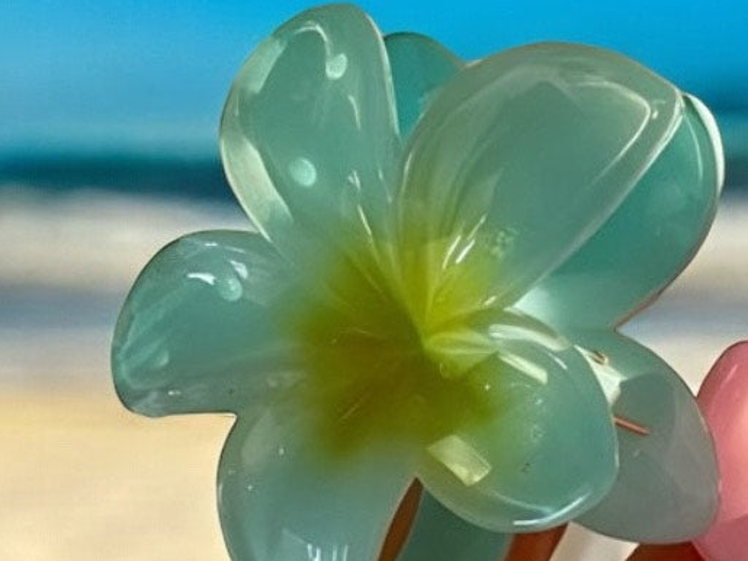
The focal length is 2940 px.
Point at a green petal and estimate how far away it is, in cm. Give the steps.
Position in the image: (529, 160)
Edge pixels: (410, 243), (642, 69)
Apparent span = √((642 - 410)² + (243 - 69)²) = 290 px
Physical span ≈ 3.5 cm
Depth = focal length · physical span / apparent span = 2940 · 3.5 / 290 = 35.5 cm
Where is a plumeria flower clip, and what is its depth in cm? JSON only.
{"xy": [430, 319], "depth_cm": 36.5}
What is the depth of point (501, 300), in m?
0.362
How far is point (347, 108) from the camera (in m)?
0.362
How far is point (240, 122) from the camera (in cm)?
36.2
